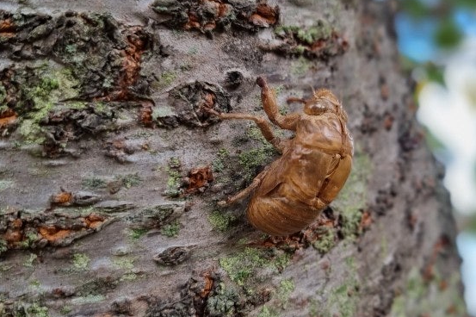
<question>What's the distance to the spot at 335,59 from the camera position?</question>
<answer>roughly 7.9 in</answer>
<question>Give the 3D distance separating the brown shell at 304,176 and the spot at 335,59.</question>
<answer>roughly 1.0 in</answer>
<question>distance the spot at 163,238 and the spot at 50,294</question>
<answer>roughly 0.9 in</answer>
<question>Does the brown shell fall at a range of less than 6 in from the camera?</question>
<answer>no</answer>
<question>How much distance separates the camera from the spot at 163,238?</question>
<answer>roughly 7.3 in</answer>
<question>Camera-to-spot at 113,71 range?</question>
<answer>roughly 7.2 in</answer>
